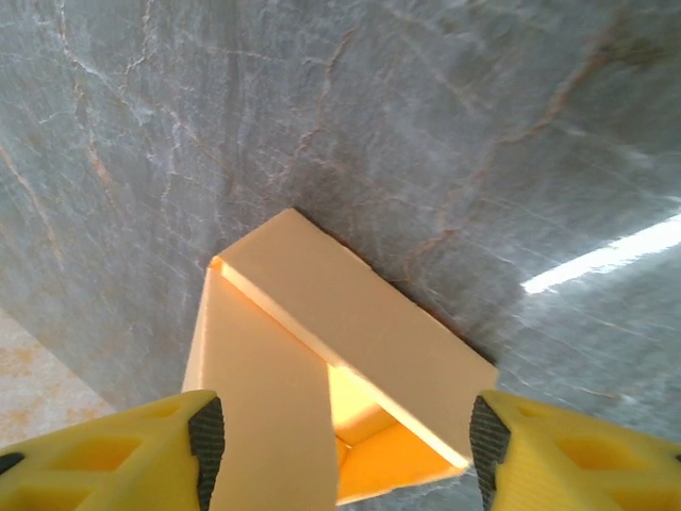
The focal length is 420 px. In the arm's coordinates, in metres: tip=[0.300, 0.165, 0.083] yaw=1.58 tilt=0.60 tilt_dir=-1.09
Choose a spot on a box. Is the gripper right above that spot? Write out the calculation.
Box: pixel (351, 309)
Going straight down, the gripper lands at: (452, 246)
Error right in the image: about -0.024 m
Error up in the image: about -0.022 m
Image right, in the arm's axes = (cos(yaw), sin(yaw)) = (cos(1.58), sin(1.58)) = (-0.009, 1.000)
Image up, in the arm's axes = (-sin(yaw), cos(yaw)) = (-1.000, -0.009)
Move = error right * image right + error up * image up = -0.024 * (-0.009, 1.000) + (-0.022) * (-1.000, -0.009) = (0.022, -0.024) m
Target = tip + move = (0.300, 0.165) + (0.022, -0.024) = (0.322, 0.141) m
Distance to move = sqrt(0.022^2 + (-0.024)^2) = 0.033 m
Lined up (within 0.02 m)? 0.033 >= 0.02, so no
